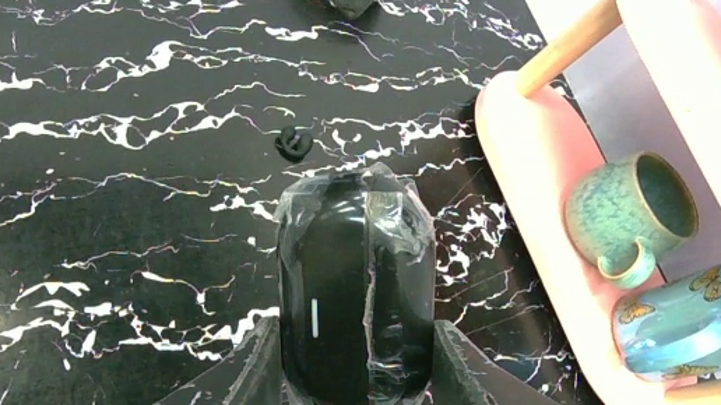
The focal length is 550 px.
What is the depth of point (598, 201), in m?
0.495
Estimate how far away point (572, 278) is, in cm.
51.6
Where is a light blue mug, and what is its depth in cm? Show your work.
Location: (709, 321)
Edge pixels: (683, 278), (714, 370)
Size in the image = √((714 - 683)² + (370 - 278)²) = 97 px
True size ≈ 7.8 cm
Distance from the camera = focal length · true size / size in the image = 550 · 7.8 / 97 = 44.2 cm
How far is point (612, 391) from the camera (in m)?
0.489
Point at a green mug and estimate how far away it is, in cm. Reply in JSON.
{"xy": [630, 210], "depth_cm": 47.3}
